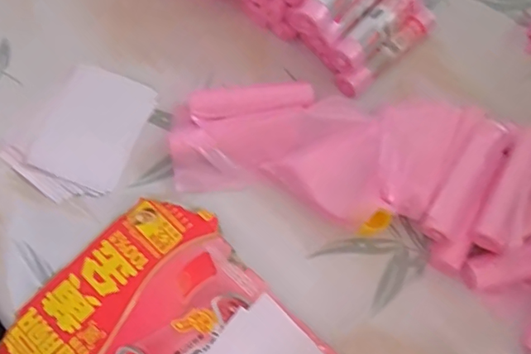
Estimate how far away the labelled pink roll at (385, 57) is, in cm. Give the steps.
Edge pixels: (340, 91), (432, 14)
True size ≈ 12.0 cm
Size in pixels = sqrt((432 - 340)^2 + (91 - 14)^2) = 120 px
Focal length ≈ 520 px
Depth = focal length * true size / size in pixels = 520 * 12.0 / 120 = 52.0 cm
